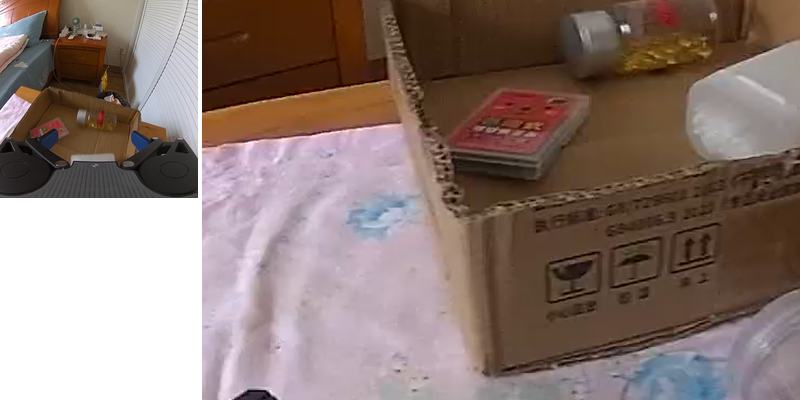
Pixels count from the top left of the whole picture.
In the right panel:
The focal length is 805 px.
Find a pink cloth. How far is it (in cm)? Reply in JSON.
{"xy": [253, 261], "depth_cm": 36.7}
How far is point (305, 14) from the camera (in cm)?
115.9
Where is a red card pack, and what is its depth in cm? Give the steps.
Location: (517, 131)
Endpoints: (456, 129), (571, 137)
Size in the image = √((571 - 456)² + (137 - 129)²) = 115 px
Real size ≈ 5.8 cm
Depth = focal length × real size / size in the image = 805 × 5.8 / 115 = 40.6 cm
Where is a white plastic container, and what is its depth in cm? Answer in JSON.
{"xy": [780, 99], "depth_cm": 36.7}
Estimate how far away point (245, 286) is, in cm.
35.2
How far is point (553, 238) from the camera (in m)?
0.28
